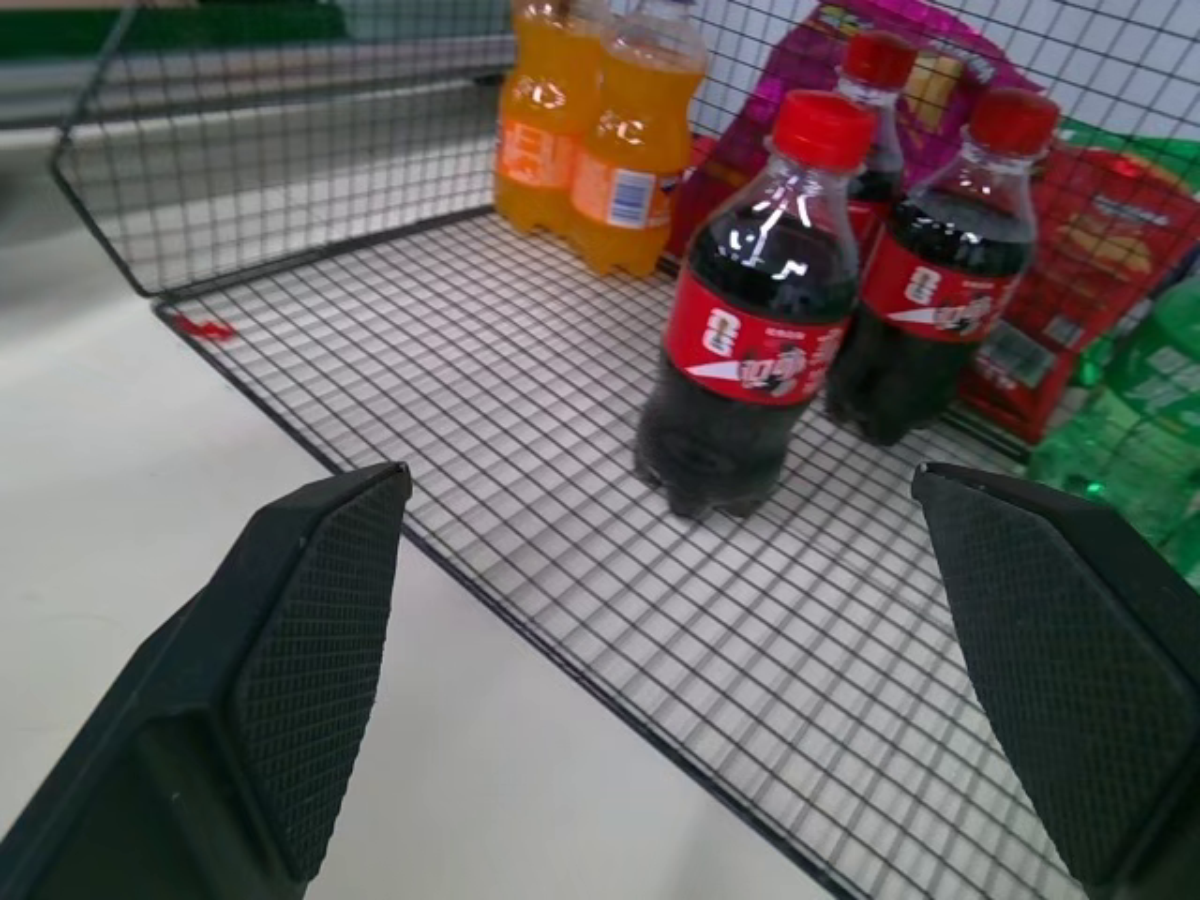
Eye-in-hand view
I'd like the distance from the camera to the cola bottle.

The distance between the camera and the cola bottle comes out to 24 cm.

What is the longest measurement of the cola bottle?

Along its longest axis, the cola bottle measures 16 cm.

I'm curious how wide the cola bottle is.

To grasp the cola bottle, the gripper must open about 6 cm.

